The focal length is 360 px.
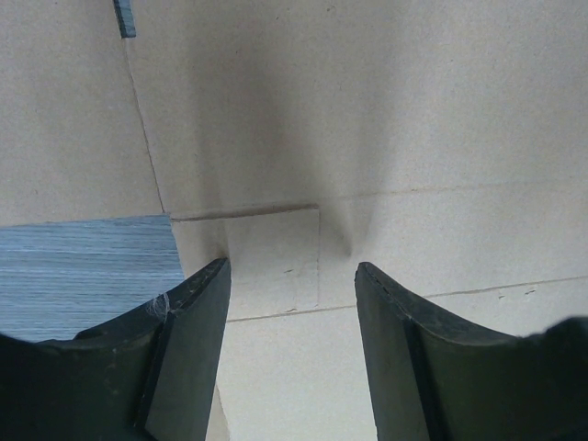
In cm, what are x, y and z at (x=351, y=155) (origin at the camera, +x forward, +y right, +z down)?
(13.4, 2.1, -2.5)

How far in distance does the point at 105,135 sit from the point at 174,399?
0.282 feet

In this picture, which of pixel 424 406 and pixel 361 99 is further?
pixel 361 99

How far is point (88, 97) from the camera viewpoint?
11.2cm

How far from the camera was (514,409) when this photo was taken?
4.7 centimetres

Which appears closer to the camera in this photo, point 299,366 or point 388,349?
point 388,349

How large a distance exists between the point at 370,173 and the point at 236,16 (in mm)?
71

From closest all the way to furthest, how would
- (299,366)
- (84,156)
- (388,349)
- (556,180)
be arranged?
1. (388,349)
2. (84,156)
3. (556,180)
4. (299,366)

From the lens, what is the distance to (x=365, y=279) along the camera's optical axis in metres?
0.127

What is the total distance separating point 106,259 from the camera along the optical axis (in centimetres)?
14.3

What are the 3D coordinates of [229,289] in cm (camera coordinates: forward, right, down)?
(14.6, -2.6, 2.7)

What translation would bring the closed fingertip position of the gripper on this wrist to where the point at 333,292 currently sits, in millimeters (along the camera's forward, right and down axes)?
(20, 20, 16)

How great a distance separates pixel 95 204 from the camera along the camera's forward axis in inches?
5.14

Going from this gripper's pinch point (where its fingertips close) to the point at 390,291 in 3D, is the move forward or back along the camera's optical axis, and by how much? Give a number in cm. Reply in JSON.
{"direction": "back", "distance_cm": 4.4}

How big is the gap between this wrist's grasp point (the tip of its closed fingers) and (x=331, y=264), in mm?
21

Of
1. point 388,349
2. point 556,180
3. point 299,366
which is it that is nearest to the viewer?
point 388,349

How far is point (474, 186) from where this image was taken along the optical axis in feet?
0.491

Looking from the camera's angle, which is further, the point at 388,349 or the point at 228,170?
the point at 228,170

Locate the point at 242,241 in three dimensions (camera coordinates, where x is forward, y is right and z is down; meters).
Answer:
(0.147, -0.021, 0.008)

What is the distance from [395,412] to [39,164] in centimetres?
13.4

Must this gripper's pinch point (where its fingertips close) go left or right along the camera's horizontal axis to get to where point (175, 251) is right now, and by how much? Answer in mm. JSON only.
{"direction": "left", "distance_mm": 46}

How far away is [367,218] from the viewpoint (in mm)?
150

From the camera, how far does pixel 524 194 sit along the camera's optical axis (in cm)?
15.5

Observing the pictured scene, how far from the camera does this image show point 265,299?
0.542 ft

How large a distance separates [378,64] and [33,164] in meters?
0.120

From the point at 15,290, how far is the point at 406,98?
170 millimetres

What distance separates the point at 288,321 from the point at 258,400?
0.204ft
